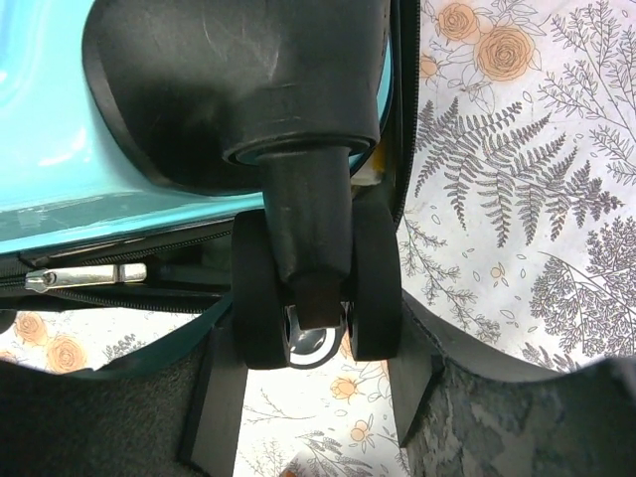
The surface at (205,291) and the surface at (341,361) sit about 139 mm from each other.
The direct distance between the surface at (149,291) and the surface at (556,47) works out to 315 mm.
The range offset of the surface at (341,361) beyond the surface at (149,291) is 101 mm.
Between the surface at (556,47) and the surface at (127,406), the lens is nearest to the surface at (127,406).
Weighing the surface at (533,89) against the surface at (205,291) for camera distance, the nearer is the surface at (205,291).
